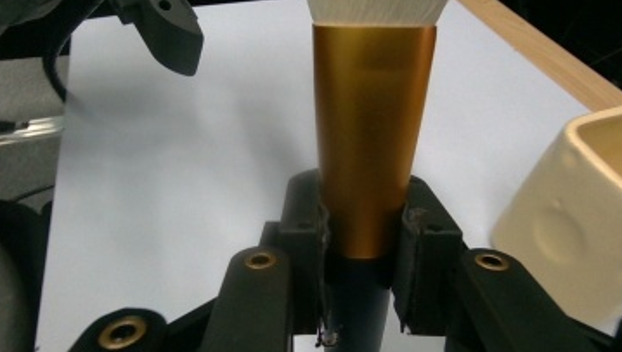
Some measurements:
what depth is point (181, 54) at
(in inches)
4.2 in
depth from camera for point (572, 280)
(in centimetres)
20.3 cm
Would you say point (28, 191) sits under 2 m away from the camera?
yes
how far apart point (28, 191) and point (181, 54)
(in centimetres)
131.6 cm
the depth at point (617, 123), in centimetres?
21.0 cm
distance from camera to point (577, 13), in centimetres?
129.7 cm
